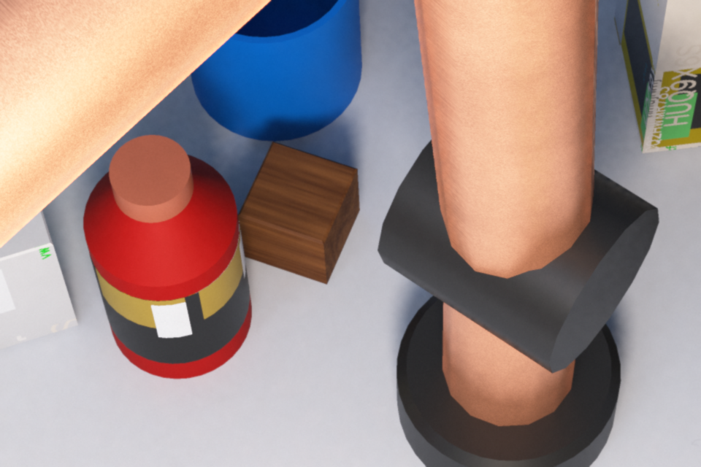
In camera coordinates, pixel 612,346 has a depth of eighty-nine centimetres.
In this image, the depth of pixel 315,183 is roughly ninety-two centimetres.
From the lens, pixel 53,400 is about ninety-two centimetres away.
